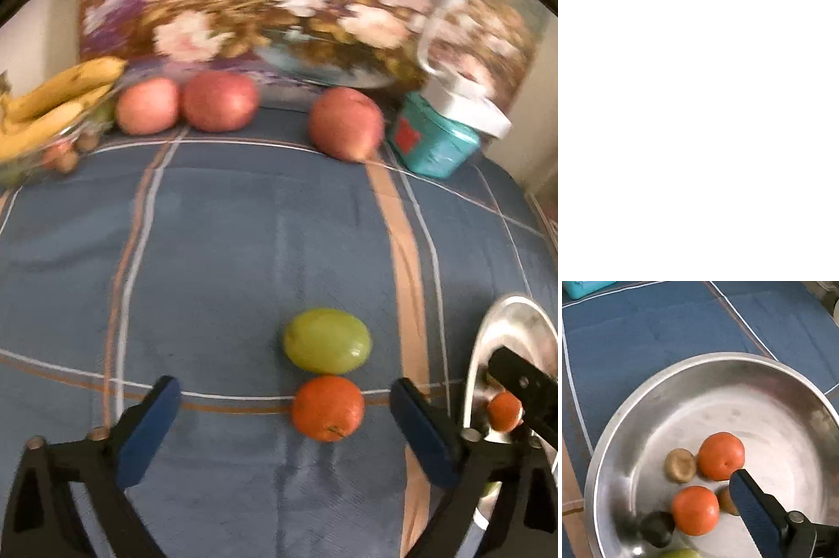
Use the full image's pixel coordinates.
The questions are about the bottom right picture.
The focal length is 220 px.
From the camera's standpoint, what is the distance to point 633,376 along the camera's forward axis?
190 mm

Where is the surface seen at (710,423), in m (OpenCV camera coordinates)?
(0.009, 0.004, 0.192)

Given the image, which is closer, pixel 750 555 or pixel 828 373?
pixel 750 555

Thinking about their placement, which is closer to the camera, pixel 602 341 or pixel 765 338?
pixel 602 341

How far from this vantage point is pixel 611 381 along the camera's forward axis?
0.183 m

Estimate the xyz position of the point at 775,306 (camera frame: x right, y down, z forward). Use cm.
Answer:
(11.3, -15.1, 26.8)

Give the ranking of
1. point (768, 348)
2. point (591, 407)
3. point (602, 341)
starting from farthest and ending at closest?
1. point (768, 348)
2. point (602, 341)
3. point (591, 407)

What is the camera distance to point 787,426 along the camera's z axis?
20.4 cm

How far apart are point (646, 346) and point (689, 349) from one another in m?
0.042

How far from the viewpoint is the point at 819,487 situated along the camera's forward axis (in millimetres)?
190

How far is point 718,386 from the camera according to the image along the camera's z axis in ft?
0.631

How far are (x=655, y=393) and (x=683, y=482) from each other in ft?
0.229

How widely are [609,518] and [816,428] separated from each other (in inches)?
7.72

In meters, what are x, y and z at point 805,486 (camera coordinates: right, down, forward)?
(0.106, 0.063, 0.191)

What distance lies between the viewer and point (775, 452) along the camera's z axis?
197mm

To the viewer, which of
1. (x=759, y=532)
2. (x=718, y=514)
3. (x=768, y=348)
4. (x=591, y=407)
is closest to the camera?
(x=759, y=532)

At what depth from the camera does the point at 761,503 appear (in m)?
0.084

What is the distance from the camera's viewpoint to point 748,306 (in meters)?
0.255

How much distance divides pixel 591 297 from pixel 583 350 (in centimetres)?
9.0

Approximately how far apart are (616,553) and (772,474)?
14.3 centimetres

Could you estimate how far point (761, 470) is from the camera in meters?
0.189

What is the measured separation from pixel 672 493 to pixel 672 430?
0.051 meters
